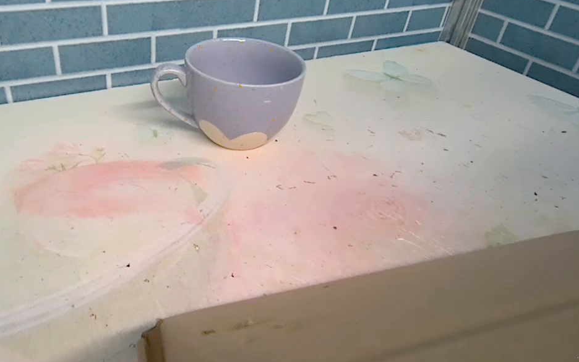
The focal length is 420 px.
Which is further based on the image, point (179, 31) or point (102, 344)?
point (179, 31)

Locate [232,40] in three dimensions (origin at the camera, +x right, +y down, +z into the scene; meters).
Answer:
(-0.067, -0.144, 0.451)

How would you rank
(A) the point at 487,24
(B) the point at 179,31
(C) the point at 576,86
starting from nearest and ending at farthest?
(B) the point at 179,31, (C) the point at 576,86, (A) the point at 487,24

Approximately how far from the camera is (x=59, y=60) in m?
0.462

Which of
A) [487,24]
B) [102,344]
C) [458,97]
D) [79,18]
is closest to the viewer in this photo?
[102,344]

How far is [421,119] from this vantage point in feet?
1.748

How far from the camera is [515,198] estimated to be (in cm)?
43.8

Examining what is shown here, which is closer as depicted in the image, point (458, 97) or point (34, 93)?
point (34, 93)

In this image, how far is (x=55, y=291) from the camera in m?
0.250

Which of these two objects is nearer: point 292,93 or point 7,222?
point 7,222

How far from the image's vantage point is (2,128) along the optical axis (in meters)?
0.373

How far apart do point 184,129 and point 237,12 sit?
9.21 inches

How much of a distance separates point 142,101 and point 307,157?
0.645ft

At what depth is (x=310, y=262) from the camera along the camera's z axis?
1.047ft

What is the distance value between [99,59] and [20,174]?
0.219m

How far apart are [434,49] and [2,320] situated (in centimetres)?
70.3

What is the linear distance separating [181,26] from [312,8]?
21.8cm

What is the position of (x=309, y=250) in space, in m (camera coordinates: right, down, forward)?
(0.011, 0.050, 0.328)

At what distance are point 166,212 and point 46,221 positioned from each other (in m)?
0.093

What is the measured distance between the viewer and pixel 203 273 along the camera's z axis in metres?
0.288

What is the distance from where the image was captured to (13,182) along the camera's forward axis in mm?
317

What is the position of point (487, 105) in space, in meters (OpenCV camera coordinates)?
(0.242, -0.091, 0.596)

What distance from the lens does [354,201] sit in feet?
1.265
